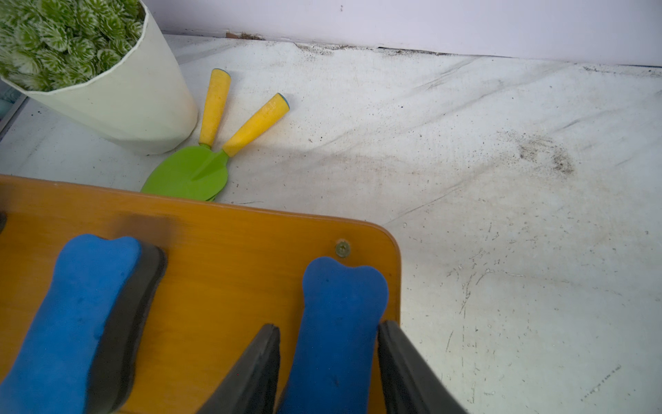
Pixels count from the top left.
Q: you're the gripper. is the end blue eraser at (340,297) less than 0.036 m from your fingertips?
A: yes
